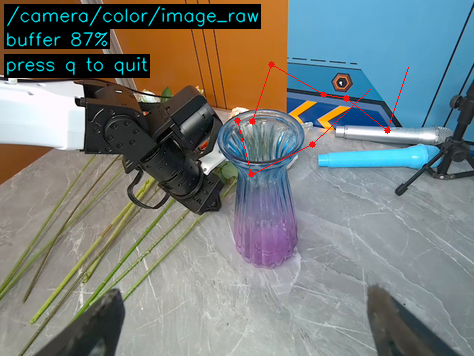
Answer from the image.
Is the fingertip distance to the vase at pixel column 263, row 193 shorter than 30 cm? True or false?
True.
